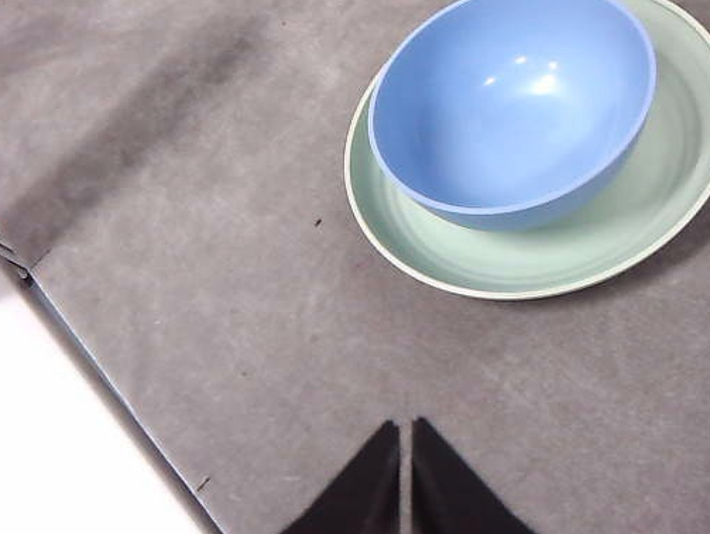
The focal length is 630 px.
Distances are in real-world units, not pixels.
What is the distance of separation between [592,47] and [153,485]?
1.049ft

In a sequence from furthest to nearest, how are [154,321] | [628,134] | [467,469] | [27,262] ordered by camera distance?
[27,262] → [154,321] → [628,134] → [467,469]

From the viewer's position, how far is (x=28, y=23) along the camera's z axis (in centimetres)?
61.2

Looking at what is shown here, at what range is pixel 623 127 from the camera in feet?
0.977

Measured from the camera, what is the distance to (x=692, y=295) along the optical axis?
28.0 cm

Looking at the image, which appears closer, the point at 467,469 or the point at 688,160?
the point at 467,469

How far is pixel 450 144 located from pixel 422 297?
8.7cm

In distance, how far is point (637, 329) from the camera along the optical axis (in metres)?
0.283

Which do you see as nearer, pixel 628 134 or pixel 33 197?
pixel 628 134

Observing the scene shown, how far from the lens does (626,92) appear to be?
0.979ft

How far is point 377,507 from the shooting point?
8.7 cm

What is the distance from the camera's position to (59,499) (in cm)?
36.1

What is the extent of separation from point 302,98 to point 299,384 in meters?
0.200

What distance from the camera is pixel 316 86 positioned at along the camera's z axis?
433 millimetres

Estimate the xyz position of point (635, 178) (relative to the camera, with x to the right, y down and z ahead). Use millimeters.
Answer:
(139, -44, 309)

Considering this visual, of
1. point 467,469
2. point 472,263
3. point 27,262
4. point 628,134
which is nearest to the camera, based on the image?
point 467,469

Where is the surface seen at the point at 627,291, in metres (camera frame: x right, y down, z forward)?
(0.129, 0.012, 0.293)

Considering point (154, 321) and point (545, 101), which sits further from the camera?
point (154, 321)

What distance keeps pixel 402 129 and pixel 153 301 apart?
188 mm

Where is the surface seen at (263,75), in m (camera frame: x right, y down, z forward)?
(-0.064, -0.134, 0.459)

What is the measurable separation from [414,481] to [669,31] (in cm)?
31.1

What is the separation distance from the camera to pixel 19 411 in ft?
1.318

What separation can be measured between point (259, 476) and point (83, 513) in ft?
0.341
